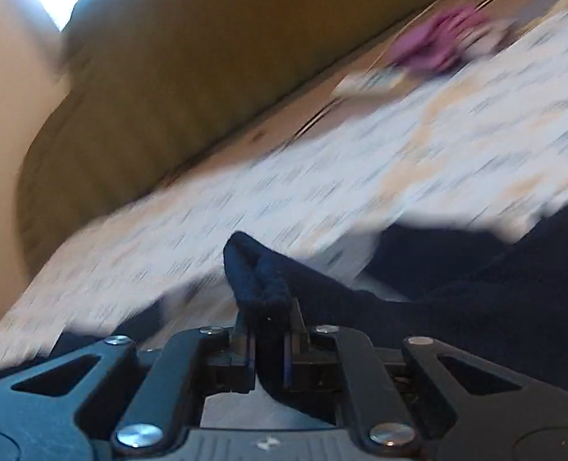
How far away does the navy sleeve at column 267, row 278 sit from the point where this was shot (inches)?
5.7 in.
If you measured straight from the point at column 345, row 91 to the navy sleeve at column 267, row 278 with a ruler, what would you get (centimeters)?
73.9 cm.
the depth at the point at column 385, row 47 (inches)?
43.8 in.
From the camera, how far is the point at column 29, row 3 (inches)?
34.3 in.
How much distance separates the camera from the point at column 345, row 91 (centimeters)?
81.3 cm.
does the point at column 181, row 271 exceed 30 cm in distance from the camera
Yep.
